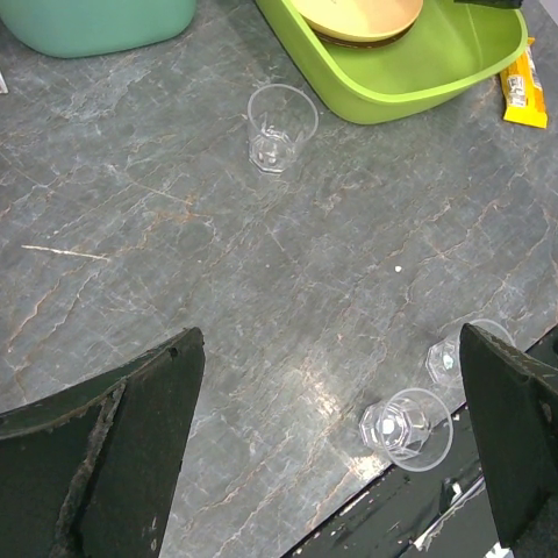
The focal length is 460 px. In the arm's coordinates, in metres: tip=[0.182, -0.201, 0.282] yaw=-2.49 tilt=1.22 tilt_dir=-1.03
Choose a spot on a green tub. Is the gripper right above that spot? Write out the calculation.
Green tub: pixel (57, 28)
Spot straight below the gripper: (246, 402)
Error right in the image ≈ -0.189 m
Error up in the image ≈ 0.311 m
Image right, in the arm's axes = (cos(yaw), sin(yaw)) = (cos(-2.49), sin(-2.49)) = (-0.795, -0.606)
Image up, in the arm's axes = (-sin(yaw), cos(yaw)) = (0.606, -0.795)
Move = error right × image right + error up × image up = -0.189 × (-0.795, -0.606) + 0.311 × (0.606, -0.795) = (0.339, -0.133) m
Goal = tip + move = (0.182, -0.201) + (0.339, -0.133) = (0.521, -0.334) m
Length of the move = √(0.339² + (-0.133)²) = 0.364 m
Lined up (within 0.02 m)? 0.364 ≥ 0.02, so no
